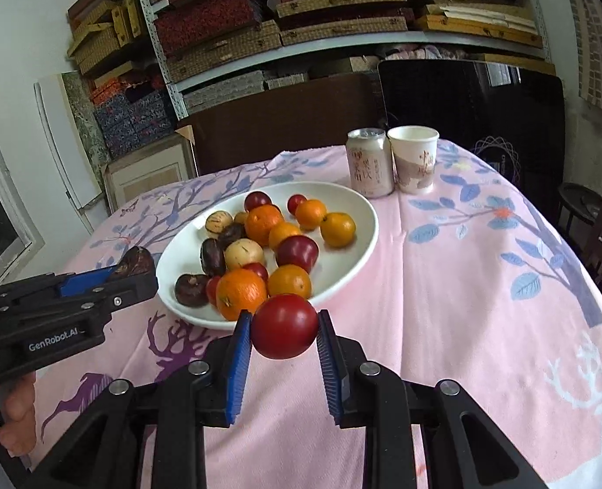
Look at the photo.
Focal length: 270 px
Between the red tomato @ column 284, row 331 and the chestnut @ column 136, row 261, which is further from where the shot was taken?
That would be the chestnut.
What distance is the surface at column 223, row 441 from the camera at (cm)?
Roughly 14.8 centimeters from the viewpoint.
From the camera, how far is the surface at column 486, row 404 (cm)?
Depth: 12.5 centimeters.
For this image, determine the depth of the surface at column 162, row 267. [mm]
It's about 285 millimeters away.
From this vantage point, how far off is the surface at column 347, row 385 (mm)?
Maybe 72 millimeters.
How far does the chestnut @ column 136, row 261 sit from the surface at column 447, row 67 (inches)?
That's roughly 44.6 inches.
